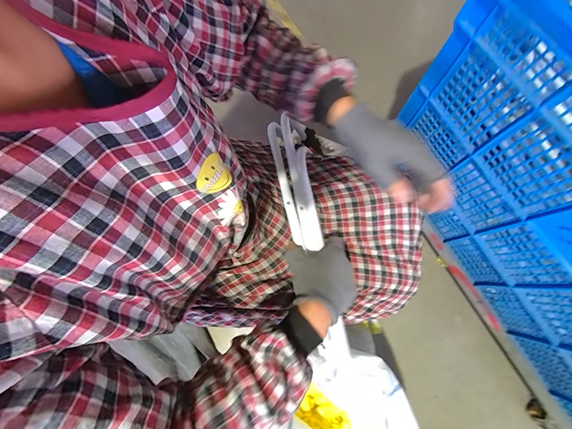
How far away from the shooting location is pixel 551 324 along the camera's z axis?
1.835 ft

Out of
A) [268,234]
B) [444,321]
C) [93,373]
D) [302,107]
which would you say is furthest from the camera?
[444,321]

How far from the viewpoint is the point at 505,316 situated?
67.9cm

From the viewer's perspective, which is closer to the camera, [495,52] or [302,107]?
[302,107]

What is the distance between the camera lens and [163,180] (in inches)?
7.58

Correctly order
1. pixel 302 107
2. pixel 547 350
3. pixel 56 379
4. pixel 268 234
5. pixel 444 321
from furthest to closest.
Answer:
pixel 444 321 → pixel 547 350 → pixel 268 234 → pixel 302 107 → pixel 56 379

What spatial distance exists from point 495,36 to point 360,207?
343 mm

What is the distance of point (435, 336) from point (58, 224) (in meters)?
0.963

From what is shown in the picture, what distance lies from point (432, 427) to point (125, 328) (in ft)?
3.009

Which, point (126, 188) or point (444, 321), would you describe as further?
point (444, 321)

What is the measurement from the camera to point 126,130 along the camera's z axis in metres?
0.153

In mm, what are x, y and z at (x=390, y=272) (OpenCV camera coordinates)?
(179, 100, 432)

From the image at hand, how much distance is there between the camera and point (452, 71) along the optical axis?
491 millimetres

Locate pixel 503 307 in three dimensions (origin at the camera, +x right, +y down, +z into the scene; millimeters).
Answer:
(582, 249, 671)

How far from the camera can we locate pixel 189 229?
23.0cm

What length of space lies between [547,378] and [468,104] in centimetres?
72.9

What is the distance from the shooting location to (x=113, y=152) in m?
0.163

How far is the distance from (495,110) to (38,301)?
0.652 m

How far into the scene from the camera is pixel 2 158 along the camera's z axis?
0.118 m

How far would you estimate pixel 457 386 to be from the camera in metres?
0.743

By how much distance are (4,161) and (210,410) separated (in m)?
0.248

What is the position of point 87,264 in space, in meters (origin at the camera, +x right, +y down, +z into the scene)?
(-0.113, 0.029, 0.142)

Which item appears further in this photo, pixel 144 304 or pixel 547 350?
pixel 547 350
